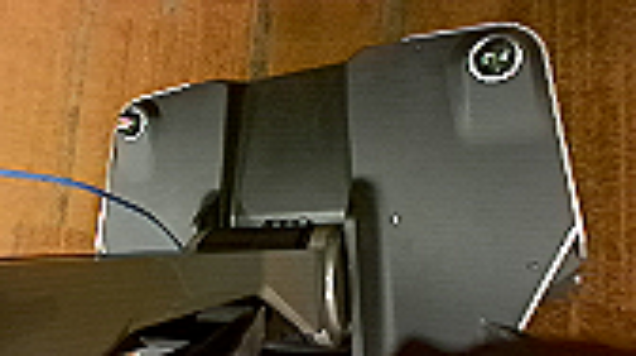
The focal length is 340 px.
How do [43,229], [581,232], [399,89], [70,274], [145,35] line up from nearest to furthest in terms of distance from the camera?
[70,274]
[581,232]
[399,89]
[145,35]
[43,229]

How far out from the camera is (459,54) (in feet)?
1.34

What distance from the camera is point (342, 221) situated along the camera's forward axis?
43.4 cm

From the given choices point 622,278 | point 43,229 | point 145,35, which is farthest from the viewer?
point 43,229

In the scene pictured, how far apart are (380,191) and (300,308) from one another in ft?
0.57

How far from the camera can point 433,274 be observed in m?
0.37

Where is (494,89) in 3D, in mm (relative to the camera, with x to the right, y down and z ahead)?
(201, -102, 389)

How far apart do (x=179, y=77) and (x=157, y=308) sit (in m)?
0.85

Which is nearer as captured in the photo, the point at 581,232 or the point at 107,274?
the point at 107,274

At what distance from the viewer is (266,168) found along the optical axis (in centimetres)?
50.3

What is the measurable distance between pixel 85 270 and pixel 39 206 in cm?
127.7

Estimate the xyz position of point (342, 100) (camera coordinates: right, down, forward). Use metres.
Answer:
(0.036, -0.110, 0.487)

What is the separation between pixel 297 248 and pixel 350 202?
0.10 meters

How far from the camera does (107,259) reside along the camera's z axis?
0.483ft

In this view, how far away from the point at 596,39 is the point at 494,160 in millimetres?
432

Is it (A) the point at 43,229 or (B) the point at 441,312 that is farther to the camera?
(A) the point at 43,229

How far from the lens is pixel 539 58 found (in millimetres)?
382

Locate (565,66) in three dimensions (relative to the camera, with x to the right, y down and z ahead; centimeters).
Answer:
(44.5, -20.0, 61.1)

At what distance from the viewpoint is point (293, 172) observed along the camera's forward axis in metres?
0.48

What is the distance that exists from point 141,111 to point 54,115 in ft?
2.46

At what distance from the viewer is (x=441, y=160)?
394mm

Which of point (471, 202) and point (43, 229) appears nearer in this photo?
point (471, 202)

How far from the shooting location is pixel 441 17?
690 mm
